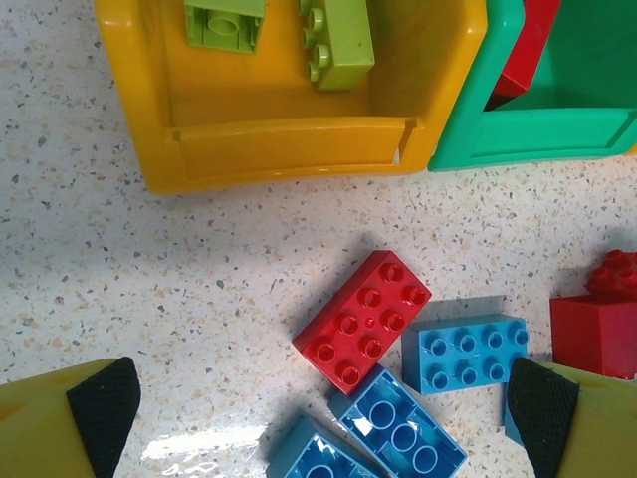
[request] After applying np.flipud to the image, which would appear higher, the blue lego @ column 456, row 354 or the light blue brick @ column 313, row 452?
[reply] The light blue brick
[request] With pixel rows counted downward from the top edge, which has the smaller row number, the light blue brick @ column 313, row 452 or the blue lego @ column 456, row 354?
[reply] The blue lego
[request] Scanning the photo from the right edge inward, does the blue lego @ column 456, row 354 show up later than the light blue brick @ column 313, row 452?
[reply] No
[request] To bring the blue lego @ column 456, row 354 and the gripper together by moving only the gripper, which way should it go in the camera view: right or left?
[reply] Right
